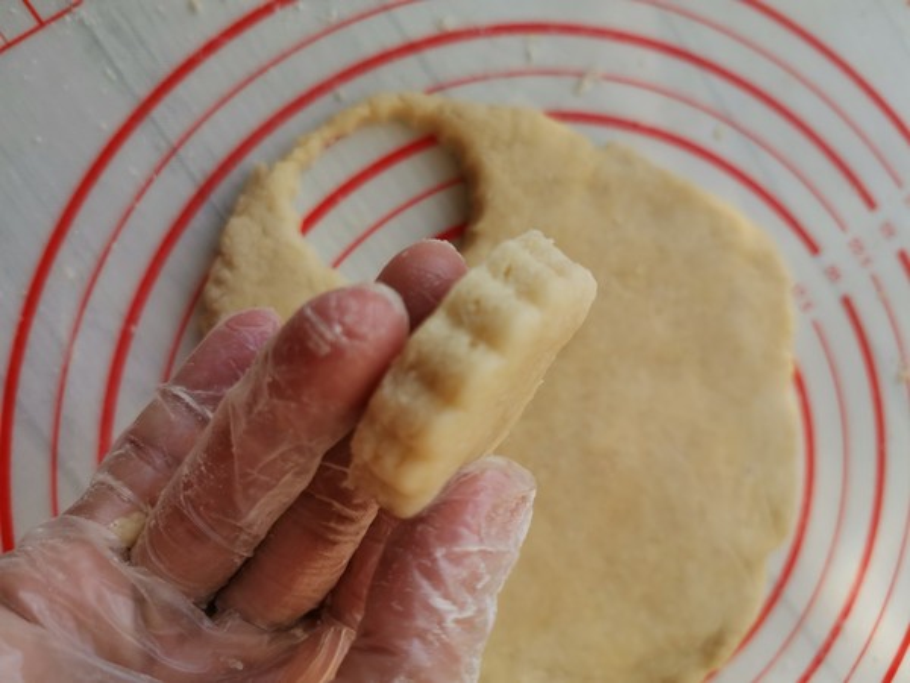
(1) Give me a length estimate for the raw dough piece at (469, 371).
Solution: 0.050 meters
